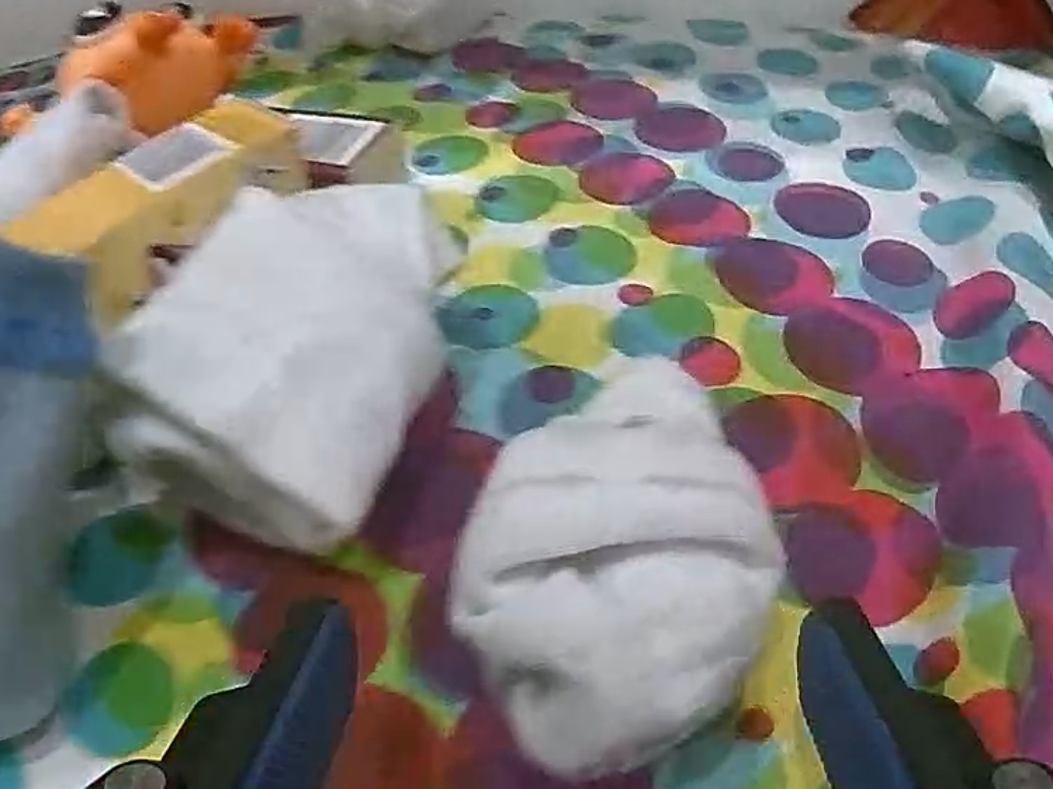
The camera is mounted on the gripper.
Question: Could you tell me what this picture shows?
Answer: Two gripper jaws reach toward a bundled white cloth item on a colourful dotted surface, with another folded white cloth, yellowish boxes and an orange toy-like object nearby.

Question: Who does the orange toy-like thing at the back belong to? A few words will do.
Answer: Can't tell from the photo.

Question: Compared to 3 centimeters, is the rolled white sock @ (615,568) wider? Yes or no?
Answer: Yes

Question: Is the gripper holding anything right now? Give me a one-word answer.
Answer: No

